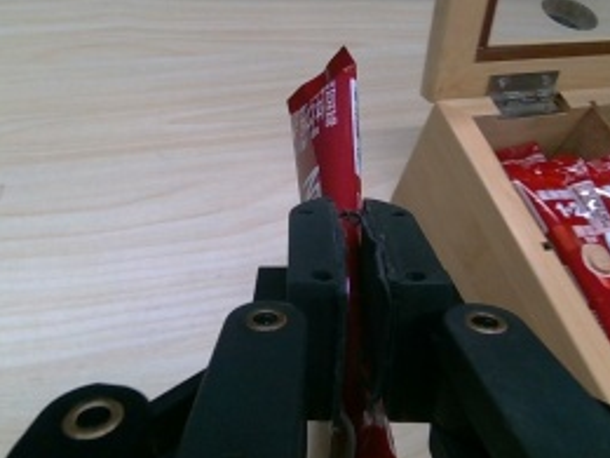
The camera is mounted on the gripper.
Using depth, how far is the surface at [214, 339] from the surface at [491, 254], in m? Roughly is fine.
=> 0.12m
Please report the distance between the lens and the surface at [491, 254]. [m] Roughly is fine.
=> 0.20m
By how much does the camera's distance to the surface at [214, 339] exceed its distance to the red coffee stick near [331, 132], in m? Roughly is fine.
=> 0.11m
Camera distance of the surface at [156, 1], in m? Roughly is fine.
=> 0.36m
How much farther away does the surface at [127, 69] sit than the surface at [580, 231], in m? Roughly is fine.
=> 0.13m
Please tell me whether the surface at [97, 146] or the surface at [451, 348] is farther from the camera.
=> the surface at [97, 146]
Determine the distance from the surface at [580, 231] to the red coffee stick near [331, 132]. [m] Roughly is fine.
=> 0.12m
